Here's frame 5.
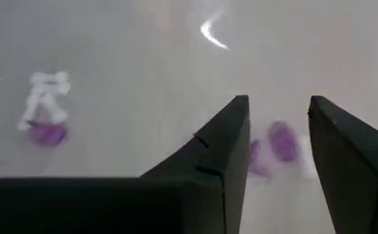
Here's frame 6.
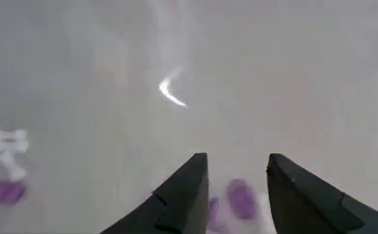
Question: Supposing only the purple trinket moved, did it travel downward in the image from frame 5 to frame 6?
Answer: yes

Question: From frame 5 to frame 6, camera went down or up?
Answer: up

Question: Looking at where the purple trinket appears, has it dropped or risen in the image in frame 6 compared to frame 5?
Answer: dropped

